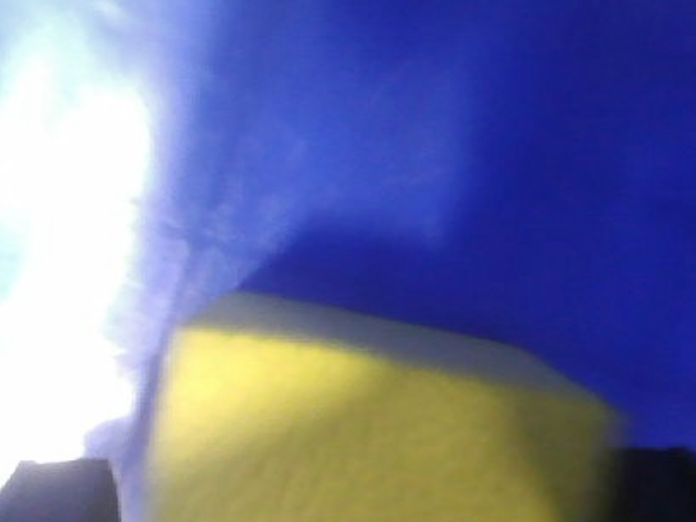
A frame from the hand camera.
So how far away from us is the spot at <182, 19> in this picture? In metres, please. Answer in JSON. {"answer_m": 0.134}
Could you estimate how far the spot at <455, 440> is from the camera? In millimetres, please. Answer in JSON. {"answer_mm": 97}
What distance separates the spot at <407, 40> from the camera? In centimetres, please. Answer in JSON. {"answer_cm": 13.8}
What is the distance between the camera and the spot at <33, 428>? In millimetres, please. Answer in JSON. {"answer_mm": 139}
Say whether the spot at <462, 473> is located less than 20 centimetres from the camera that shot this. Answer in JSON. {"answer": true}
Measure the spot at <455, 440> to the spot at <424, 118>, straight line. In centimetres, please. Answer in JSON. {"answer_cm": 6.0}
